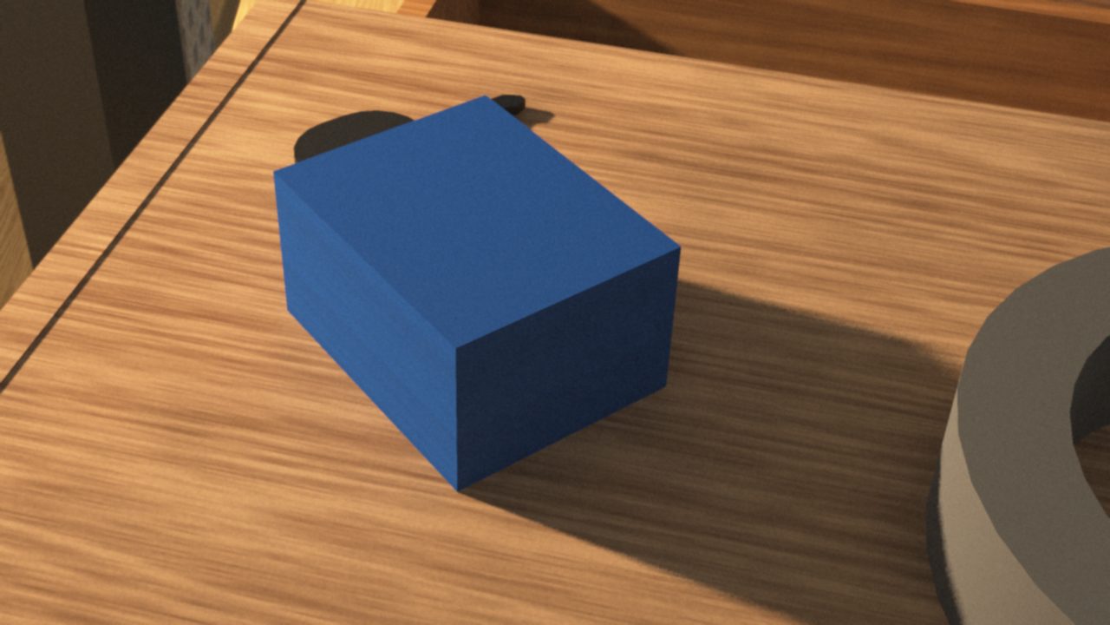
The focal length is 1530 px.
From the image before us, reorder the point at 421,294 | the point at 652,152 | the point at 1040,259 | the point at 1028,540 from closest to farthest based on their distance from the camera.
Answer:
the point at 1028,540, the point at 421,294, the point at 1040,259, the point at 652,152

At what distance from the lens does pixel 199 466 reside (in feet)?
0.784

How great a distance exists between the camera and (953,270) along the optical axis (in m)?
0.284

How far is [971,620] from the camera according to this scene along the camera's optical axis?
212 millimetres

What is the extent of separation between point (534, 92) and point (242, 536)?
134 mm

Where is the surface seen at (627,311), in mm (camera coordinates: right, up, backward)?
(11, 0, -238)

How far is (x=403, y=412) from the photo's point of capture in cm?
24.2

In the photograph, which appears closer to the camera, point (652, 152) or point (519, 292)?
point (519, 292)

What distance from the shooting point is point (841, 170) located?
1.010 ft

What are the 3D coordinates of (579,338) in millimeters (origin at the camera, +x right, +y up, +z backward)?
(4, -4, -235)

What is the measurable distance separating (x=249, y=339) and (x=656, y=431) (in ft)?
0.235

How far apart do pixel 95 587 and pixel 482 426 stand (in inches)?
2.38

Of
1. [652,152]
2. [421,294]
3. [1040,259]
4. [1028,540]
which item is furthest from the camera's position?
[652,152]

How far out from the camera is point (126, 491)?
23.5 centimetres

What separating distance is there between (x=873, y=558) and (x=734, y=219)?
0.086 metres

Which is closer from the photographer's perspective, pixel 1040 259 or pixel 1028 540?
pixel 1028 540

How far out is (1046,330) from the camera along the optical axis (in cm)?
23.4

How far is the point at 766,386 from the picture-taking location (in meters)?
0.258

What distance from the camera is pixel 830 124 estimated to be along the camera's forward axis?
321mm

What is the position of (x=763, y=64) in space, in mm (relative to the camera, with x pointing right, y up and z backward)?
(61, 72, -446)

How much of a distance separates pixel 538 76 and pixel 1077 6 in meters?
0.174
